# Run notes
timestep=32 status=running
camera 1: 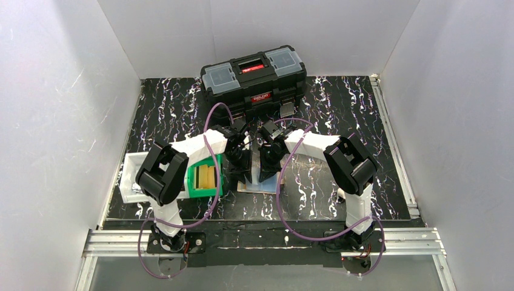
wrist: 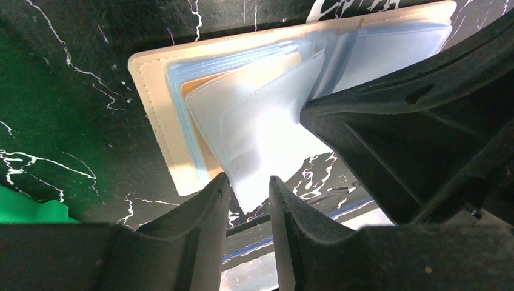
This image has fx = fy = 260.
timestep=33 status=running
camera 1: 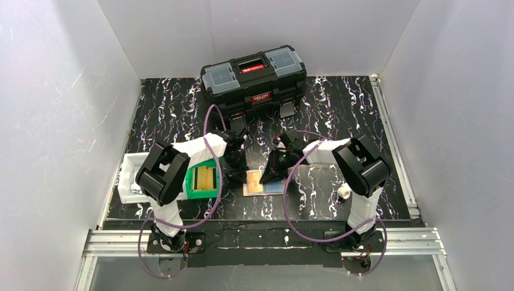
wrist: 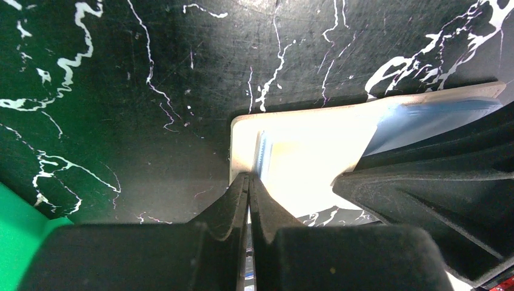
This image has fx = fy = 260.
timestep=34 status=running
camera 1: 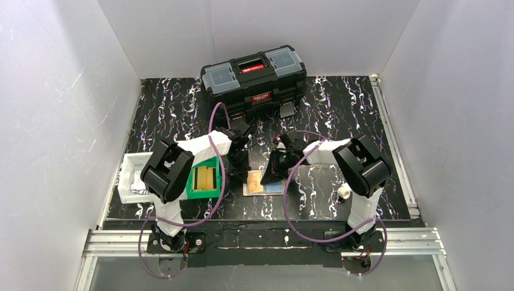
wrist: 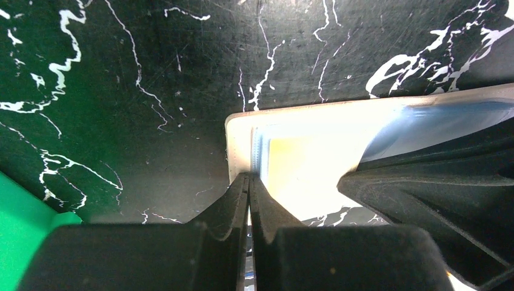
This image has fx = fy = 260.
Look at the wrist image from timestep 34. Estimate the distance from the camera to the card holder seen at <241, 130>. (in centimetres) 11.7 centimeters
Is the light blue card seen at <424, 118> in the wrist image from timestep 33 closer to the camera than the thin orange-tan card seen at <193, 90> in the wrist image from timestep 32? no
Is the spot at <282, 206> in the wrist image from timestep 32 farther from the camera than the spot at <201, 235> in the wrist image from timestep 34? yes
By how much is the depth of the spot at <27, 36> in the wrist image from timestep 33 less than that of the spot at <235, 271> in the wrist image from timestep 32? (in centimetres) 34.2 centimeters
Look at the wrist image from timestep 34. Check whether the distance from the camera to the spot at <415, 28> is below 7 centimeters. no
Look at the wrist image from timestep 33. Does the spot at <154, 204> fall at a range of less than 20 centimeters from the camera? yes
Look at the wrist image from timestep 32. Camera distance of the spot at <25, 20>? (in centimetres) 7.7 centimeters
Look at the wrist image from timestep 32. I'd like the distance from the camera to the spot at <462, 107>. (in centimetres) 7.1 centimeters
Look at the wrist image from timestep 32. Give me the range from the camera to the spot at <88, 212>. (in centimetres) 16.0 centimeters
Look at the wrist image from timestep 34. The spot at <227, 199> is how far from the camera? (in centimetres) 10.3 centimeters
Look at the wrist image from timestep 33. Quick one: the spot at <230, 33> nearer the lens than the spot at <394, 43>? yes
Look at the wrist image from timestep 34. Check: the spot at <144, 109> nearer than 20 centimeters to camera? yes
